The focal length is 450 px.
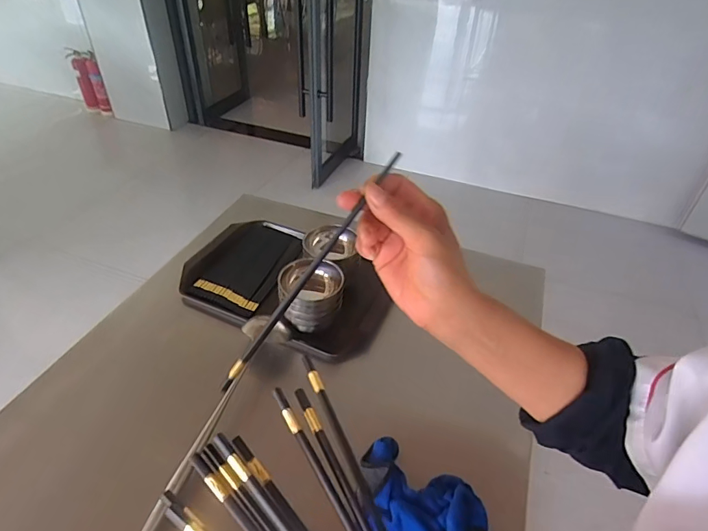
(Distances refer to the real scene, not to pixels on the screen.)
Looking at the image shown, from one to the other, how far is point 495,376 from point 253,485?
0.713ft

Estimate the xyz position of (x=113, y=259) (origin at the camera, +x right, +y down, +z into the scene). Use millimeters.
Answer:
(-1196, -28, 2223)

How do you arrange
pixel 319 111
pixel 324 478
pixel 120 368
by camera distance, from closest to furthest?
pixel 324 478, pixel 120 368, pixel 319 111

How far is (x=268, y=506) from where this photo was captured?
0.319m

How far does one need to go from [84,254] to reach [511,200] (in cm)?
241.7

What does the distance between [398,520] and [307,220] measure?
2.477ft

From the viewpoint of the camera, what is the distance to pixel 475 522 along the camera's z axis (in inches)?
22.90

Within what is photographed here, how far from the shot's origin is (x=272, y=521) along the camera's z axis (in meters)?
0.315

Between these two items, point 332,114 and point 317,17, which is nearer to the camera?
point 317,17

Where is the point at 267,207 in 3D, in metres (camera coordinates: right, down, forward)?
(-0.227, -0.152, 1.167)

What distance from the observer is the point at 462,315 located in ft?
1.147

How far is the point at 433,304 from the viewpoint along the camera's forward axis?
34.8 cm

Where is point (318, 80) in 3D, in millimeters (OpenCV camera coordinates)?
(-182, -961, 2315)

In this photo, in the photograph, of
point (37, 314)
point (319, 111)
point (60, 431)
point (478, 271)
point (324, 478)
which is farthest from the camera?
point (319, 111)

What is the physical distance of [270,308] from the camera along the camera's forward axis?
86.5 cm

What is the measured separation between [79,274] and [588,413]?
2347mm

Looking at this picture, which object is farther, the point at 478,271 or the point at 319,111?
the point at 319,111

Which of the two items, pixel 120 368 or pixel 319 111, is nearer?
pixel 120 368

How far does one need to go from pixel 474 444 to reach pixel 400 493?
1.384ft

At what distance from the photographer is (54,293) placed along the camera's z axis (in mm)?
2051

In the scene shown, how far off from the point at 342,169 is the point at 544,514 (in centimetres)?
213.0

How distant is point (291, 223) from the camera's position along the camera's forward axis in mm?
1162

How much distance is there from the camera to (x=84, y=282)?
6.918ft
